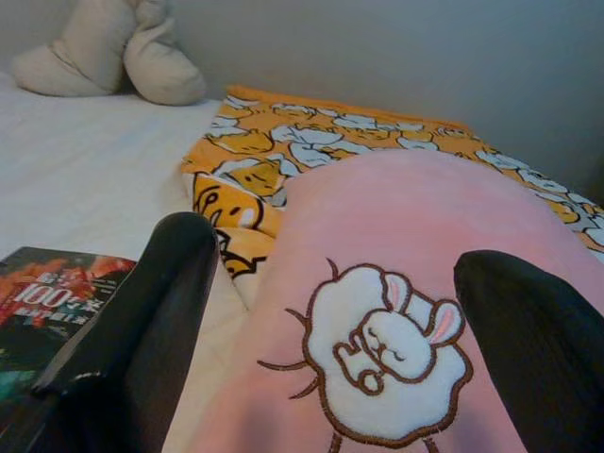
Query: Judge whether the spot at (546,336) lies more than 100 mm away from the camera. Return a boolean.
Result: False
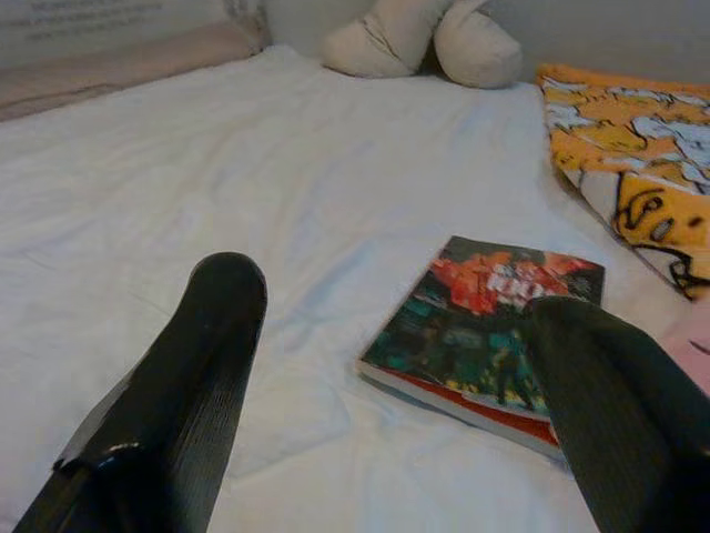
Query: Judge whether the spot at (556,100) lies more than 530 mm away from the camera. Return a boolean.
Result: True
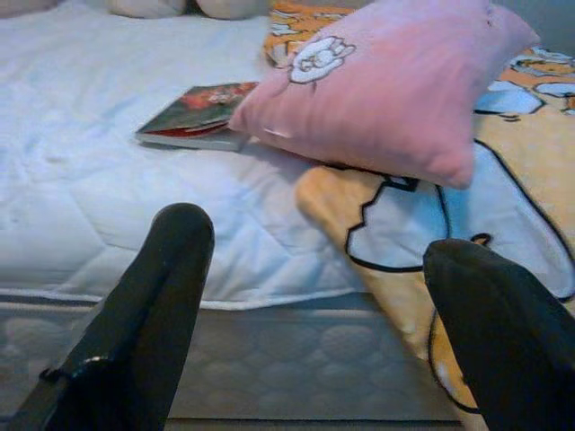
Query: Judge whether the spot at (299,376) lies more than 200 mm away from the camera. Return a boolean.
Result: True
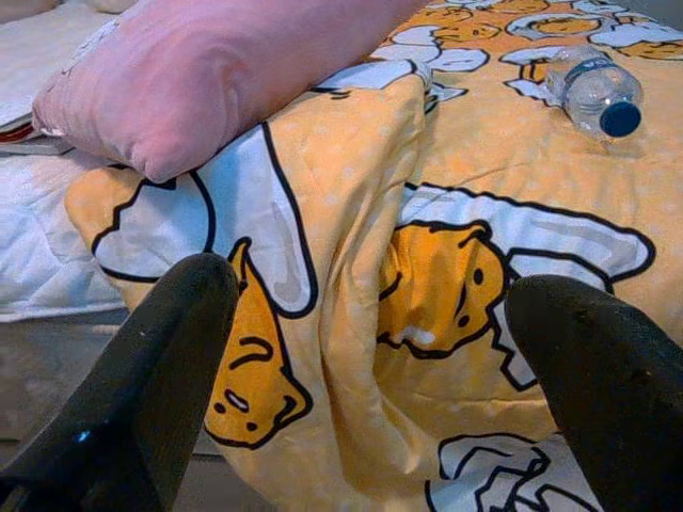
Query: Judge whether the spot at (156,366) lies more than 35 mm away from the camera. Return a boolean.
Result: True
